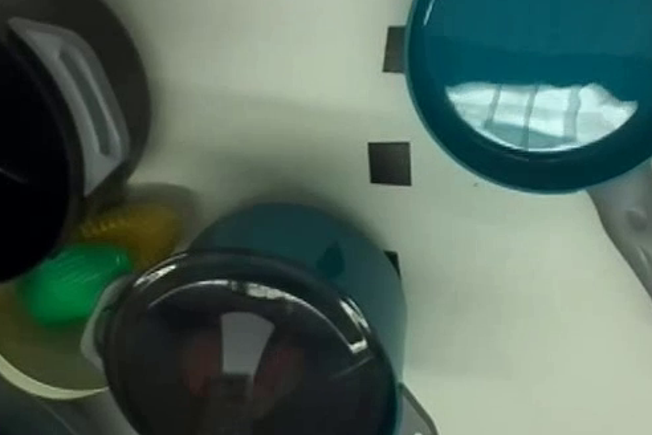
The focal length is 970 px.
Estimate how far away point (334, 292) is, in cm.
35.3
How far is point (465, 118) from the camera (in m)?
0.398
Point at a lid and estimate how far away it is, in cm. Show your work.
Pixel: (325, 397)
Edge pixels: (111, 308), (389, 434)
Size in the image = √((389 − 111)² + (434 − 308)²) = 305 px
Physical size ≈ 11.9 cm
Distance = focal length × physical size ÷ size in the image = 970 × 11.9 ÷ 305 = 37.8 cm
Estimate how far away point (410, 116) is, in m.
0.410
